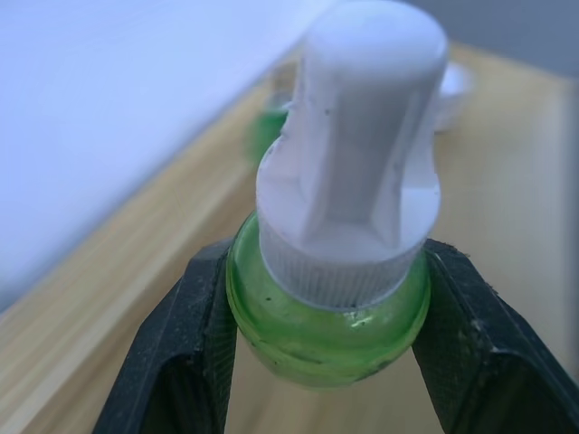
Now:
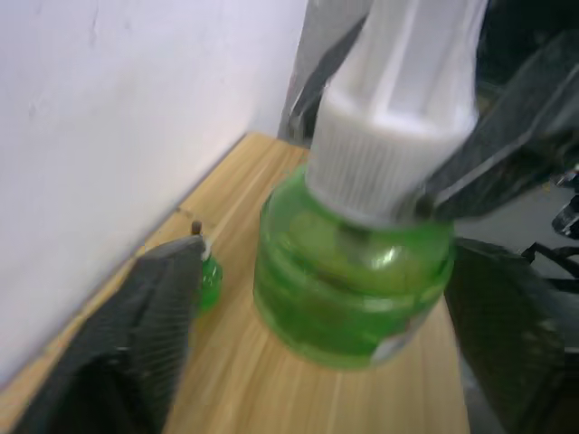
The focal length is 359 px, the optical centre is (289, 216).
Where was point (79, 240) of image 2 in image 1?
[187, 73]
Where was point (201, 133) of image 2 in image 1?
out of view
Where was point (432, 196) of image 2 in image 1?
moved
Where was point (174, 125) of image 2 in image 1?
out of view
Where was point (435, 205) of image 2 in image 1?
moved
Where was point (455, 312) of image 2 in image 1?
on the gripper
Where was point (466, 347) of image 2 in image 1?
on the gripper
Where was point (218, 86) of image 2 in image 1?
out of view
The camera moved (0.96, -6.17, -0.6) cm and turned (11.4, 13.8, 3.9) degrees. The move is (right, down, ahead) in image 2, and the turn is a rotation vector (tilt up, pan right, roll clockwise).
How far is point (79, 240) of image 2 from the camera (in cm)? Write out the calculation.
Same point in image 1: (187, 73)
Lens distortion: small
With the camera's turn undone = (187, 73) rotated by (-11.4, -13.8, -3.9) degrees = (86, 151)
Parallax in y = 151 - 240 = -89 px
Pixels from centre = 151 - 216 = -65 px
Depth = (focal length * move down - pixels from centre * move ahead) / parallax = (359 * (-6.17) - (-65) * (-0.6)) / (-89) = (-2215.03 - 39) / (-89) = -2254.03 / (-89) = 25.3 cm
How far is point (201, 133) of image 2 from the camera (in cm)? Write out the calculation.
Same point in image 1: out of view, so can't triangulate
Depth: about 38.8 cm
